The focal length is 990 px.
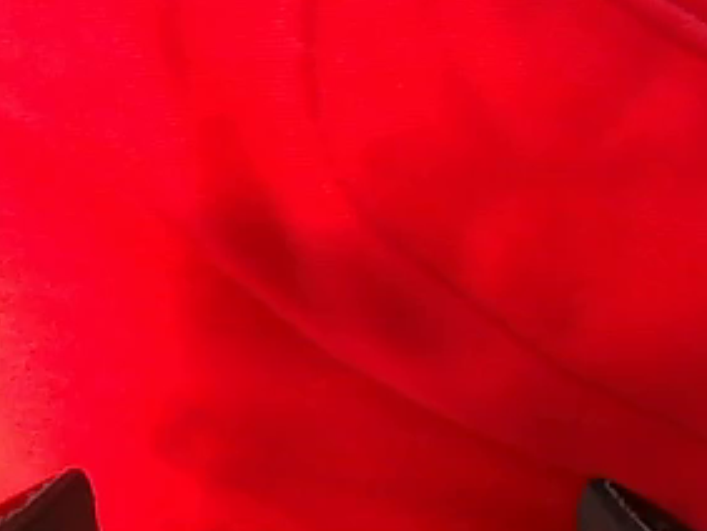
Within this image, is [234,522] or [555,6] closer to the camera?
[555,6]

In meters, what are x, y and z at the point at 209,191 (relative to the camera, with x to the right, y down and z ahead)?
(-0.020, -0.010, 0.143)

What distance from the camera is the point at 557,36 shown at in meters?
0.122

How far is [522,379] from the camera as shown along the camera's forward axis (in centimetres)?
13.4

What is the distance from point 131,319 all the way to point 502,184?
0.062 m

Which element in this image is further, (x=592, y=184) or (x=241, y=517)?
(x=241, y=517)

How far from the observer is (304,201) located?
0.136 meters

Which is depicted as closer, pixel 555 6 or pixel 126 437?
pixel 555 6

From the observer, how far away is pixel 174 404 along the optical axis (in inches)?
6.05

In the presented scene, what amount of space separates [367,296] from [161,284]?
3.5cm

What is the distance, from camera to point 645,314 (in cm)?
12.6

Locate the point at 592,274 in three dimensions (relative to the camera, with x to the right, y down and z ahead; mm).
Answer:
(31, 1, 126)

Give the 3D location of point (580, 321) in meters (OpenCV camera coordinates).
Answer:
(0.030, 0.007, 0.128)

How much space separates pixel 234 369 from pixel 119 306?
0.021 meters

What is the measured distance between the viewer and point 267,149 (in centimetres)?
13.7

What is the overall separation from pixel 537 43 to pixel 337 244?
37 millimetres

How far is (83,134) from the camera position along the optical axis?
14.9 cm

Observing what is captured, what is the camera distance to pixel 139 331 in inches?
6.04

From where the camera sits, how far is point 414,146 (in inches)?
5.10

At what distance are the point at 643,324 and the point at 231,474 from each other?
0.224ft

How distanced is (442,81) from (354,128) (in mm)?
13
